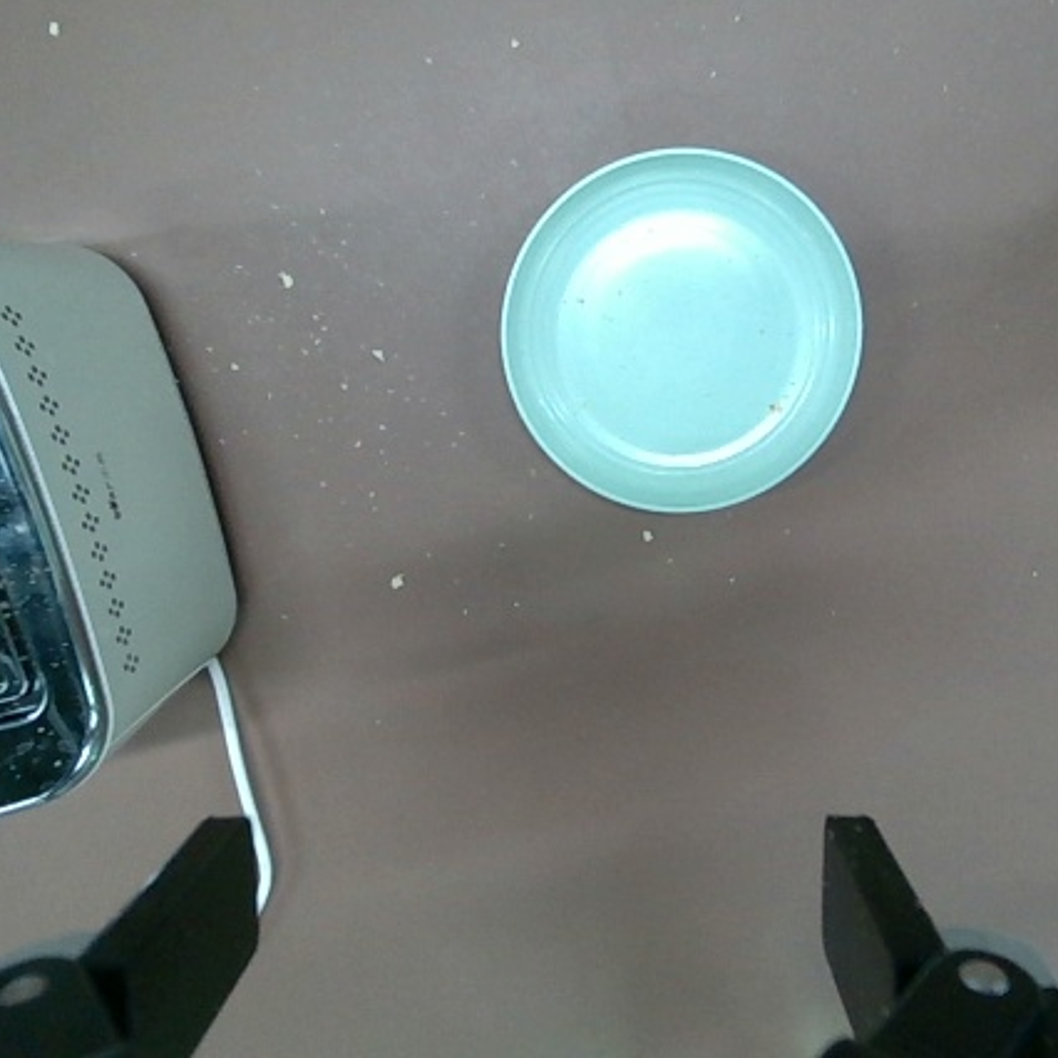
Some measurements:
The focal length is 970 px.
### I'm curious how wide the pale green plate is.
7.9 inches

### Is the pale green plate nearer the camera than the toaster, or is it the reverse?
The toaster

